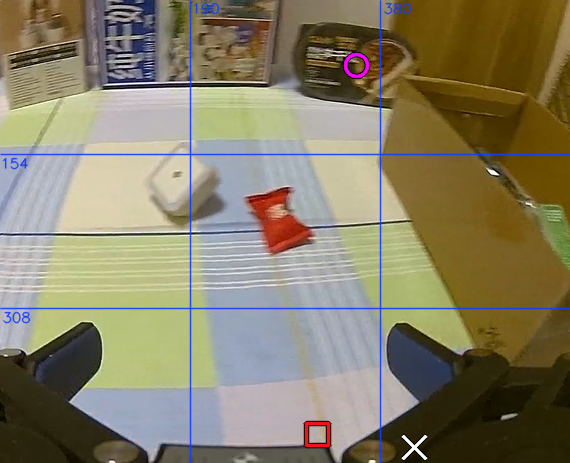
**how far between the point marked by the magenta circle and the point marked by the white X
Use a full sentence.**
The straight-line distance between the point marked by the magenta circle and the point marked by the white X is 68.7 cm.

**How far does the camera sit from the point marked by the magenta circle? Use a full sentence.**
Along the camera's viewing axis, the point marked by the magenta circle is 67.2 cm out.

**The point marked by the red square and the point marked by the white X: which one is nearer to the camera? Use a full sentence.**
Checking the point marked by the red square against the point marked by the white X, the one with less depth is the point marked by the white X.

